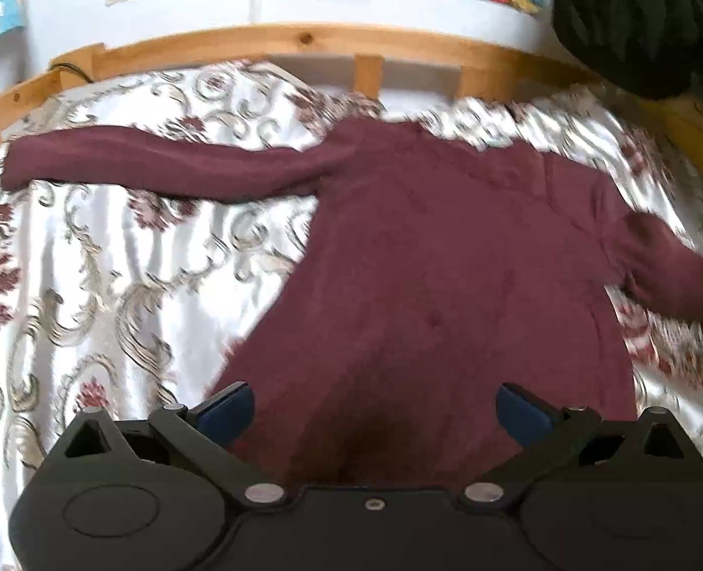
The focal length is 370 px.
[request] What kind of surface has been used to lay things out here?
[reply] It is a bed-like surface spread with a shiny white fabric that has a floral and scroll pattern.
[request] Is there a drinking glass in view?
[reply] No, there is no drinking glass in view.
[request] How far away from the viewer does the curved wooden headboard located at x=290, y=43 sit?
[reply] 51.3 centimetres
[request] Looking at this photo, what's the depth of the point at x=479, y=421?
[reply] 22.7 centimetres
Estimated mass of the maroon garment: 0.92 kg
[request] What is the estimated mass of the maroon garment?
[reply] 0.92 kg
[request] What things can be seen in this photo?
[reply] A maroon long-sleeved garment, a shiny white patterned cover, a curved wooden rail, a dark object in the top right corner and the gripper's two fingers are in view.
[request] Determine whether the white satin cover located at x=120, y=275 or the point at x=457, y=49 is closer to the camera.
[reply] the white satin cover located at x=120, y=275
